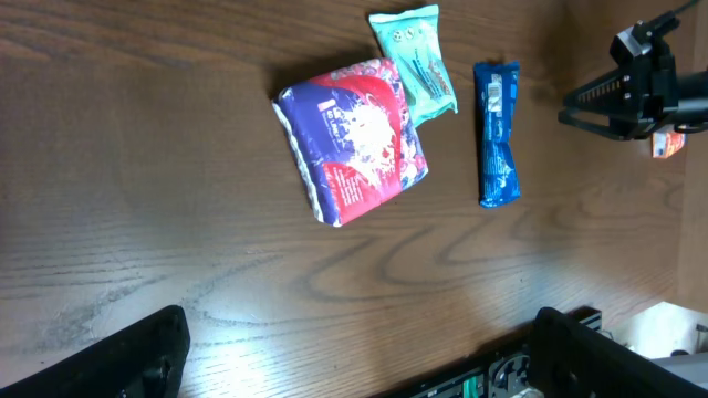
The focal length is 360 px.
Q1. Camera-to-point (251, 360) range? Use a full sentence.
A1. From the viewpoint of this photo, point (251, 360) is 0.368 m away.

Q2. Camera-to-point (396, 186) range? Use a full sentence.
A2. From the viewpoint of this photo, point (396, 186) is 0.364 m away.

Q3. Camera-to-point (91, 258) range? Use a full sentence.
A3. From the viewpoint of this photo, point (91, 258) is 0.294 m away.

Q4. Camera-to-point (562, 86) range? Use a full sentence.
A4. From the viewpoint of this photo, point (562, 86) is 0.563 m away.

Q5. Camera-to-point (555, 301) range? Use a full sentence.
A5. From the viewpoint of this photo, point (555, 301) is 0.611 m away.

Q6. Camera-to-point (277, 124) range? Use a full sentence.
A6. From the viewpoint of this photo, point (277, 124) is 0.357 m away.

